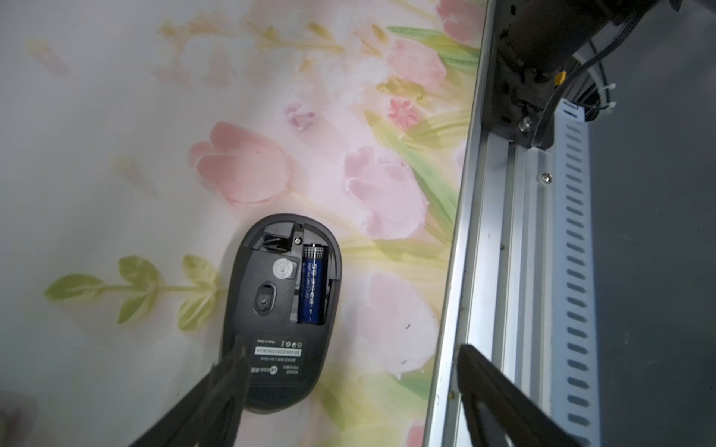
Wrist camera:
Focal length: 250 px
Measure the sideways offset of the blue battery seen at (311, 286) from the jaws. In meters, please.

0.023 meters left

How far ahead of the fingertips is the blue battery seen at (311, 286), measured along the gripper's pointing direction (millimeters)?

47 millimeters

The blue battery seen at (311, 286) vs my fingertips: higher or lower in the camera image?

higher

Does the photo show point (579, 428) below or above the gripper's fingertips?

below

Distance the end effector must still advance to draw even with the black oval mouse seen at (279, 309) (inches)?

1.4 inches

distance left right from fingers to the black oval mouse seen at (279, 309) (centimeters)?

3.9 centimeters left

